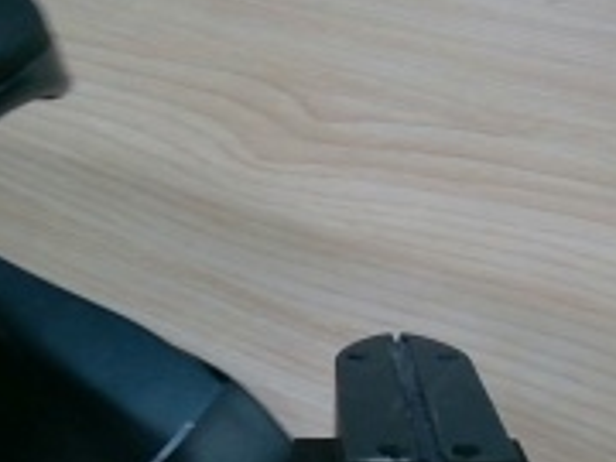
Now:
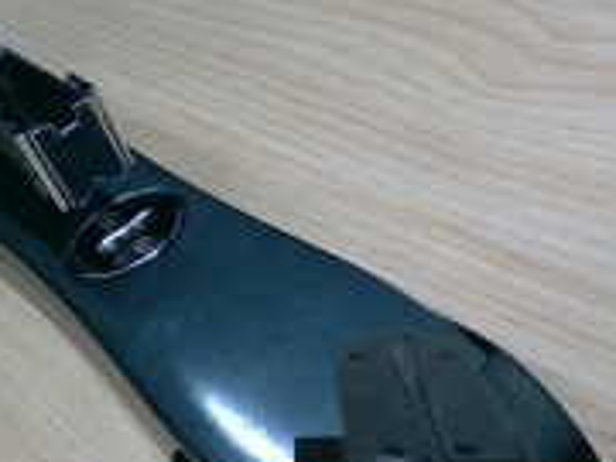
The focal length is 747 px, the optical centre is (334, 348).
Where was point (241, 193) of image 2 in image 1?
[42, 256]
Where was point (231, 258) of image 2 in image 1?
[16, 313]
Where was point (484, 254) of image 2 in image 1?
[235, 301]
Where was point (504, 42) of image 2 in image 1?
[274, 122]
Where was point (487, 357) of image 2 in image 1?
[214, 384]
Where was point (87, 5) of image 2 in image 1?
out of view
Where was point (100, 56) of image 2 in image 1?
out of view
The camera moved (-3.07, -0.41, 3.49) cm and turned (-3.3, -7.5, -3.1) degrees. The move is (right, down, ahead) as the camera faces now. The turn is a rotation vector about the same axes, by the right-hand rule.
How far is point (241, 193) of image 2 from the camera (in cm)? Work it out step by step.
In image 1: (42, 256)
Lens distortion: small
Without the rotation = (42, 256) rotated by (3.3, 7.5, 3.1) degrees = (154, 204)
Disparity in x = 154 - 241 = -87 px
Pixels from centre = 154 - 334 = -180 px
Depth = (focal length × move right - pixels from centre × move ahead) / disparity = (747 × (-3.07) - (-180) × 3.49) / (-87) = (-2293.29 - (-628.2)) / (-87) = -1665.09 / (-87) = 19.1 cm
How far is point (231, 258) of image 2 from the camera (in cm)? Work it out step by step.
In image 1: (16, 313)
Lens distortion: small
Without the rotation = (16, 313) rotated by (3.3, 7.5, 3.1) degrees = (128, 258)
Disparity in x = 128 - 231 = -103 px
Pixels from centre = 128 - 334 = -206 px
Depth = (focal length × move right - pixels from centre × move ahead) / disparity = (747 × (-3.07) - (-206) × 3.49) / (-103) = (-2293.29 - (-718.94)) / (-103) = -1574.35 / (-103) = 15.3 cm
